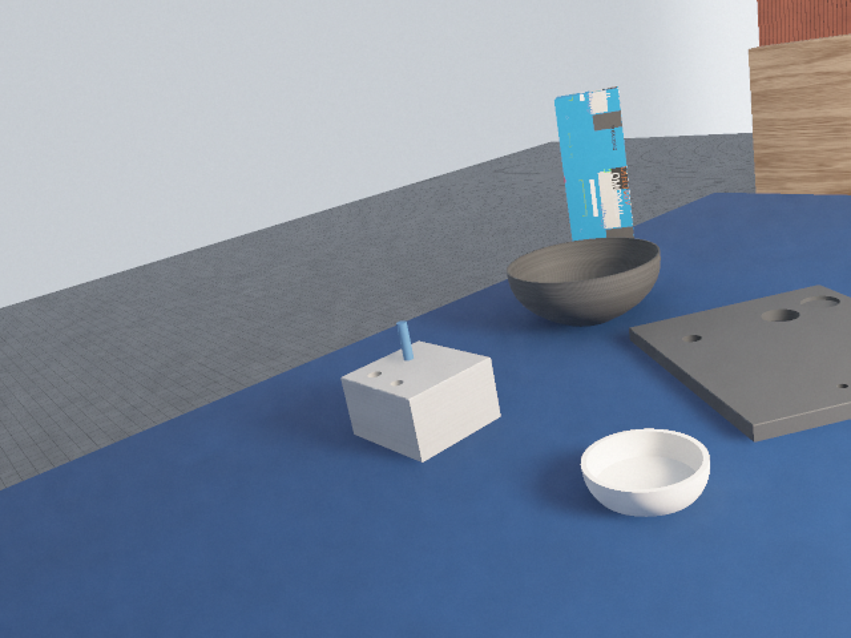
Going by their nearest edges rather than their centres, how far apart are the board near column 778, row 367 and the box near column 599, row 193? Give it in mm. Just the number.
124
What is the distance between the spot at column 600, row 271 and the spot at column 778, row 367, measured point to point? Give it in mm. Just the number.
226
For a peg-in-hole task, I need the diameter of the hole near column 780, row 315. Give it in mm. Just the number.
25
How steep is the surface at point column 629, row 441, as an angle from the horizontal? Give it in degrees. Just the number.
83
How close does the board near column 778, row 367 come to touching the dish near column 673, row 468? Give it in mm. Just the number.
38
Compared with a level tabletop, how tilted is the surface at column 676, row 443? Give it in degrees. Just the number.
82
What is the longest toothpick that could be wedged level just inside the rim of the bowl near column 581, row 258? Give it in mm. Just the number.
117
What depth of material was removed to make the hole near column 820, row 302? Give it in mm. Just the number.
3
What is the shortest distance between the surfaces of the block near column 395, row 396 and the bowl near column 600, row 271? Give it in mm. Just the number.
106
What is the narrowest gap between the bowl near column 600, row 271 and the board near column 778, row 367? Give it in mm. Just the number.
19
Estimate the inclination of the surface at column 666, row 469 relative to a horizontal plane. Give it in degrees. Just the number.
0
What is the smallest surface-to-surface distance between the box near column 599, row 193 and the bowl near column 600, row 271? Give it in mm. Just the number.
17
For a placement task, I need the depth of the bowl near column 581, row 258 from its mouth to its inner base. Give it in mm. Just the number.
46
